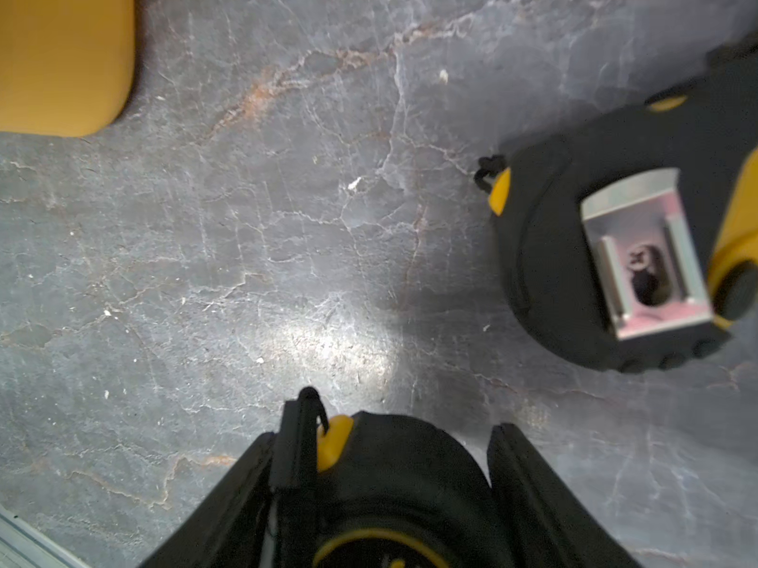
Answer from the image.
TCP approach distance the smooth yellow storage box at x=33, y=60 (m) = 0.069
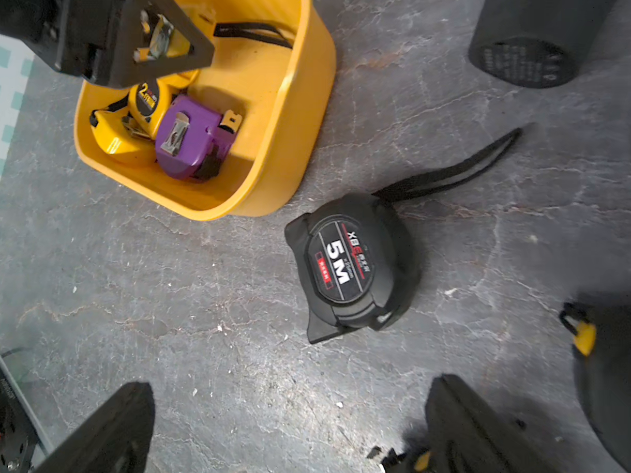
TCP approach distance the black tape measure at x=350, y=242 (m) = 0.095
